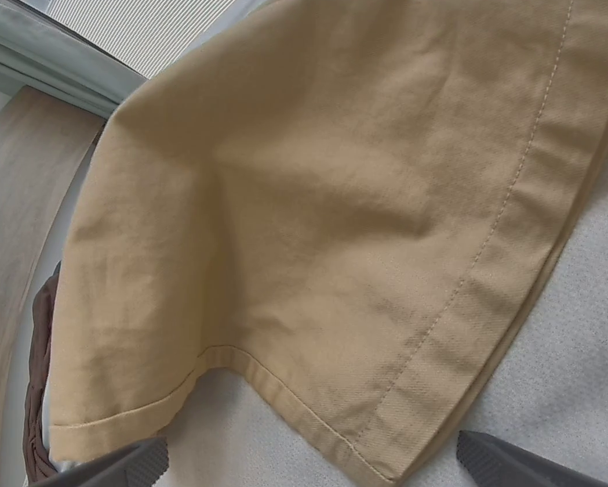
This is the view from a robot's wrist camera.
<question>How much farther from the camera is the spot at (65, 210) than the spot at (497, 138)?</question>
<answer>77.5 cm</answer>
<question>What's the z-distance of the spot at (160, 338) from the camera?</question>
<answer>10.6 cm</answer>
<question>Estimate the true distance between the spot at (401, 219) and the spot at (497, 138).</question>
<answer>4.4 cm</answer>
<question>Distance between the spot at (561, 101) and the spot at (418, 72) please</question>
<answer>5.2 cm</answer>
